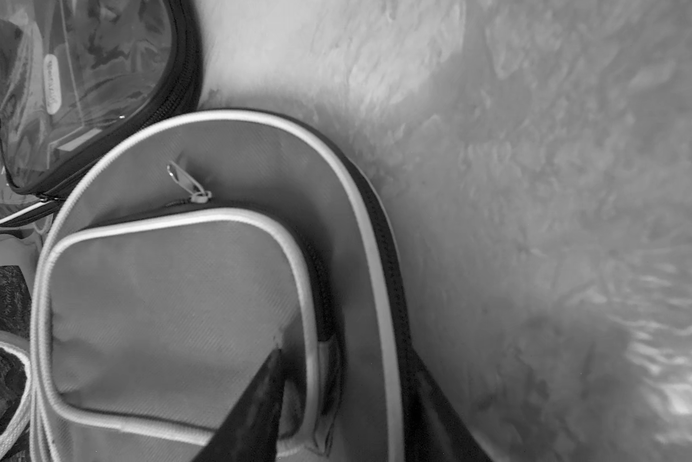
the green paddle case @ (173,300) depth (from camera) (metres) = 0.10
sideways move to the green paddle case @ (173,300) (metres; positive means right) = -0.06
